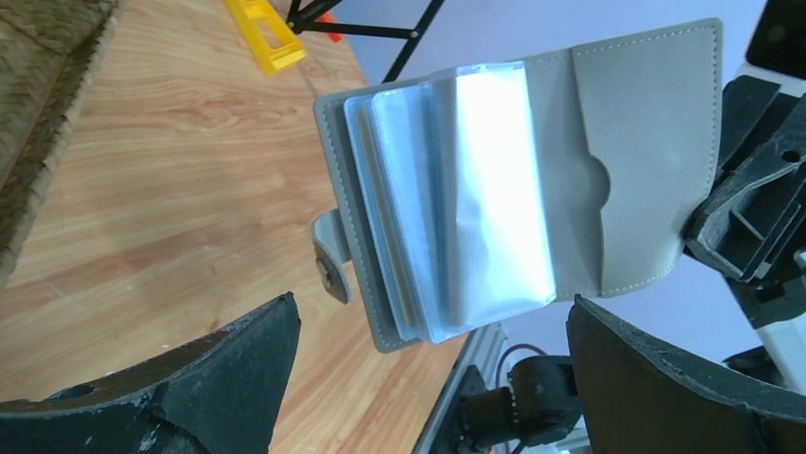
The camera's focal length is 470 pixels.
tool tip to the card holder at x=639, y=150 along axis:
6.2cm
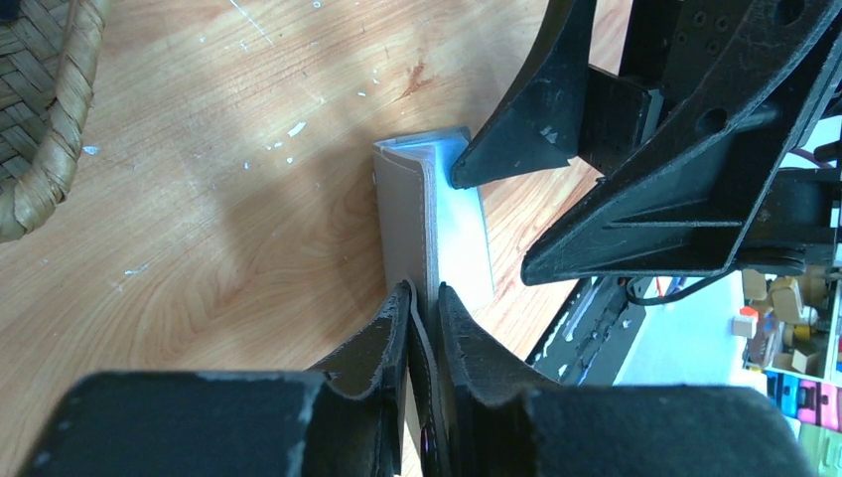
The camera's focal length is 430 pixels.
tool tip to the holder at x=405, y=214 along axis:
1.6cm
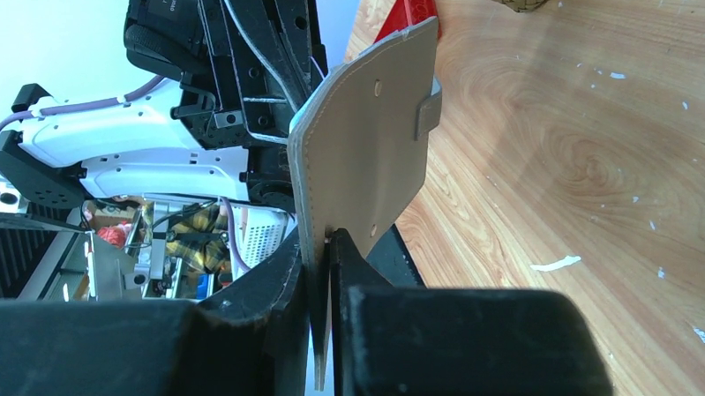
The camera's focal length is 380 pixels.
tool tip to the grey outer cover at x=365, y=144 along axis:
2.5cm
